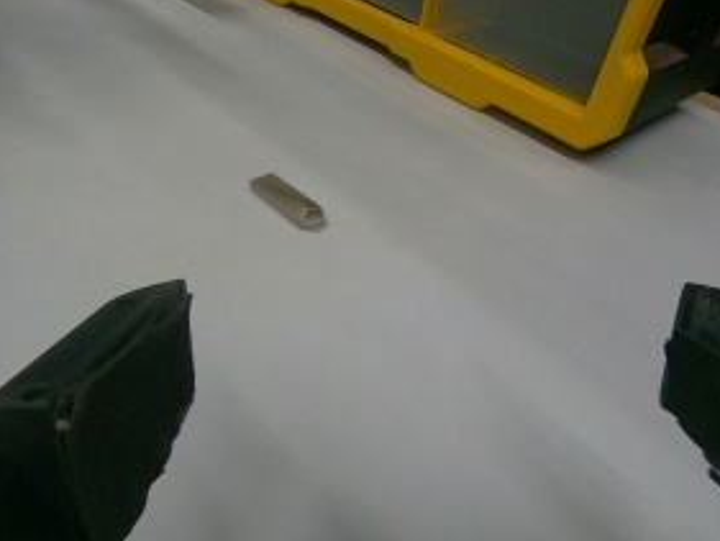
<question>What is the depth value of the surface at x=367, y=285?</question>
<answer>It's roughly 7.9 inches from the lens.</answer>
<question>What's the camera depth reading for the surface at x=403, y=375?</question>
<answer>Estimated at 6.7 inches.</answer>
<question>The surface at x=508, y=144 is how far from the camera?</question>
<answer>It's about 11.7 inches away.</answer>
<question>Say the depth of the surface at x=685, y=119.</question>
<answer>The camera is 14.0 inches from the surface at x=685, y=119.</answer>
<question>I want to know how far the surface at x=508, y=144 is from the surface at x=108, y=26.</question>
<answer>I get 10.2 inches.</answer>
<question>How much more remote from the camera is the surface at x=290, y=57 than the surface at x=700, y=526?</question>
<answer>Around 8.2 inches, I think.</answer>
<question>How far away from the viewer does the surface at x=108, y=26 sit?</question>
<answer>The camera is 14.0 inches from the surface at x=108, y=26.</answer>
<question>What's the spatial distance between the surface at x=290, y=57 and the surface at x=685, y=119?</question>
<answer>Close to 10.1 inches.</answer>
